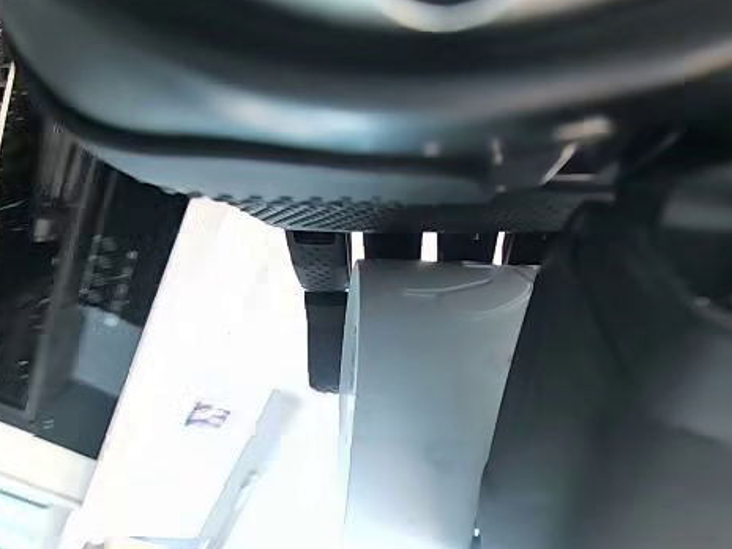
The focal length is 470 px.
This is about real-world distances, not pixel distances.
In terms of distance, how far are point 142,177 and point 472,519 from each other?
81 mm

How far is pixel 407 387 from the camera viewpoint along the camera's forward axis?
91 millimetres

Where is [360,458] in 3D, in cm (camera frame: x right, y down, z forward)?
(-0.1, 3.6, 9.1)

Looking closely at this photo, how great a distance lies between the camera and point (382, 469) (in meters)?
0.091

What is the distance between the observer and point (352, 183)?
0.059 meters

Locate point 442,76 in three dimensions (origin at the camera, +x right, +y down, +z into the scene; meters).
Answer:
(0.007, -0.018, 0.046)

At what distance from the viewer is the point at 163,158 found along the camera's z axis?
0.059 metres

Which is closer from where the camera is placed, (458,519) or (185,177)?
(185,177)

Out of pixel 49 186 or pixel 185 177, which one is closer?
pixel 185 177

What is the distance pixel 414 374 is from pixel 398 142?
53 mm

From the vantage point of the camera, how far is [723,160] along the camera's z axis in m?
0.045

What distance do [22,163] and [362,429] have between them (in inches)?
25.20

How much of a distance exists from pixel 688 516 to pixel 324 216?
0.227 ft

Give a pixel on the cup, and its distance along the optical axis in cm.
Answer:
(429, 404), 8.9 cm

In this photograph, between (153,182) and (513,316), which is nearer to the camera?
(153,182)

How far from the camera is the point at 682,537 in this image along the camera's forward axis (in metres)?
0.043

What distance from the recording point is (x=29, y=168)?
585 mm

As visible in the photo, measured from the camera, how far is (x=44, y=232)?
1.978 ft
